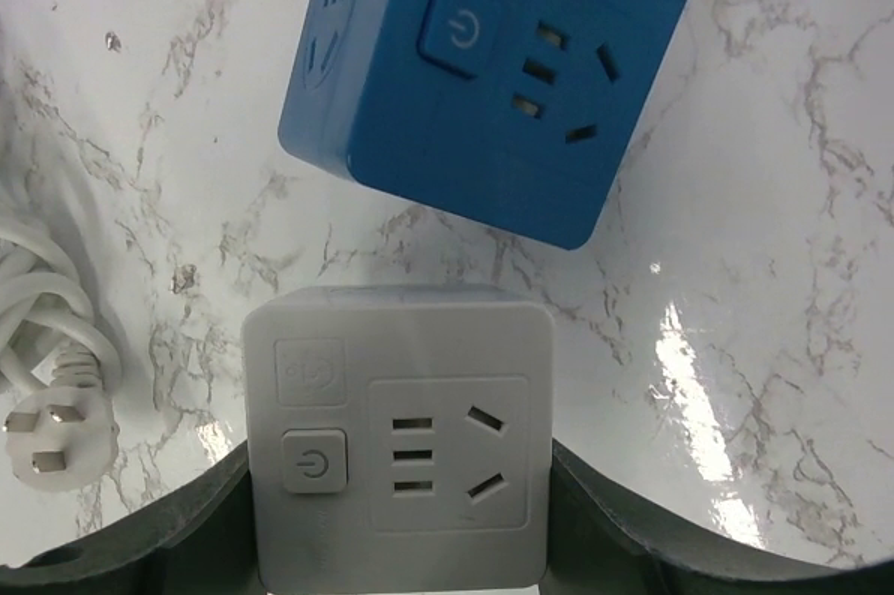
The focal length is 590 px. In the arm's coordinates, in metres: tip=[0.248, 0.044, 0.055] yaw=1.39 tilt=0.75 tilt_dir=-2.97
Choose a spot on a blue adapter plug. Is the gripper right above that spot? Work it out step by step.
Blue adapter plug: pixel (489, 111)
Where the gripper would land: (403, 442)
Offset right in the image ≈ 0.024 m
Offset up in the image ≈ 0.073 m
Image right, in the arm's axes = (cos(yaw), sin(yaw)) = (cos(1.39), sin(1.39)) = (0.180, 0.984)
Image up, in the arm's axes = (-sin(yaw), cos(yaw)) = (-0.984, 0.180)
Move = offset right × image right + offset up × image up = 0.024 × (0.180, 0.984) + 0.073 × (-0.984, 0.180) = (-0.068, 0.037) m
Goal = tip + move = (0.248, 0.044) + (-0.068, 0.037) = (0.180, 0.081) m
Distance to move = √((-0.068)² + 0.037²) = 0.077 m
Lined up (within 0.02 m)? 0.077 ≥ 0.02, so no
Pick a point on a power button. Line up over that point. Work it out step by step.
Power button: pixel (459, 33)
Where the gripper would land: (403, 442)
Offset right in the image ≈ 0.021 m
Offset up in the image ≈ 0.084 m
Image right, in the arm's axes = (cos(yaw), sin(yaw)) = (cos(1.39), sin(1.39)) = (0.180, 0.984)
Image up, in the arm's axes = (-sin(yaw), cos(yaw)) = (-0.984, 0.180)
Move = offset right × image right + offset up × image up = 0.021 × (0.180, 0.984) + 0.084 × (-0.984, 0.180) = (-0.079, 0.036) m
Goal = tip + move = (0.248, 0.044) + (-0.079, 0.036) = (0.169, 0.080) m
Distance to move = √((-0.079)² + 0.036²) = 0.087 m
Already lined up (within 0.02 m)? 0.087 ≥ 0.02, so no
